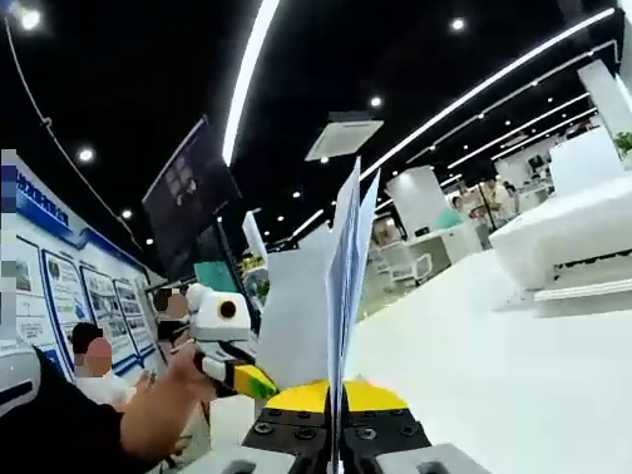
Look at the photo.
**Question:** Please tell me the depth of the point at (221,201) as seen from the camera. I need it in feet. Digits only.
**Answer:** 2.8

**Question:** How far from the point at (531,201) is the point at (285,64) in feet? Digits only.
**Answer:** 15.0

**Question:** How far into the scene is the point at (531,201), counting from the camera in feet? Digits only.
**Answer:** 11.9

**Question:** Pick the farther one: the point at (330,178) or the point at (411,280).
**Answer:** point at (330,178)

**Question:** So how far away from us is the point at (205,317) in this picture in feet? Digits only.
**Answer:** 1.0

